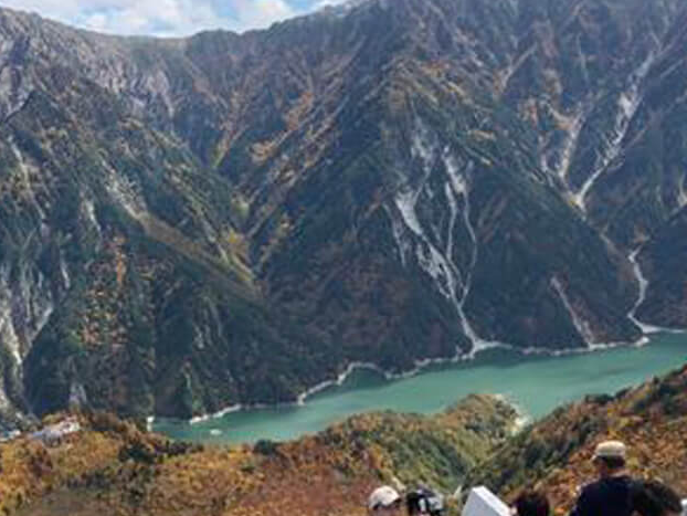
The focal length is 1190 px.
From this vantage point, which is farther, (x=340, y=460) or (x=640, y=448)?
(x=340, y=460)

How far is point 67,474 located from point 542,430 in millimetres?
21522

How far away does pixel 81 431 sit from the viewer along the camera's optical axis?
141 ft

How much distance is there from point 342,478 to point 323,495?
5.44m

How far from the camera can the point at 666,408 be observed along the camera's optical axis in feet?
133

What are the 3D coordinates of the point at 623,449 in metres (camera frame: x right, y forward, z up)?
(1.40, 5.96, -0.95)

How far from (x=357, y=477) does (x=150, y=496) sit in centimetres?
1045

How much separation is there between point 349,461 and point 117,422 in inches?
374

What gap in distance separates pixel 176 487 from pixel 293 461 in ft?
24.7

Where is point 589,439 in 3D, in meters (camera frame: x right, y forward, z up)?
(8.44, 41.08, -6.23)

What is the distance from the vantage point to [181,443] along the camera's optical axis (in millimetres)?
44119

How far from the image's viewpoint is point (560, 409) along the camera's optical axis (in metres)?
57.2

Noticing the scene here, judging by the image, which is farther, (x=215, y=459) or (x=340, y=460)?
(x=340, y=460)

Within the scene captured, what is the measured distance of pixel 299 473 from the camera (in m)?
41.1

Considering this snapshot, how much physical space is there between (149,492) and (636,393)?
64.1 feet

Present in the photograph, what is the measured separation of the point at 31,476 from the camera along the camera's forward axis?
3593 centimetres

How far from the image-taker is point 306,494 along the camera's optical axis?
37.1m

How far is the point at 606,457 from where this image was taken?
5807 mm

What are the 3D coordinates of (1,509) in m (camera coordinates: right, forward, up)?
(-9.46, 32.97, -6.98)

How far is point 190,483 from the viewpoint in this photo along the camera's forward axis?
36.8m
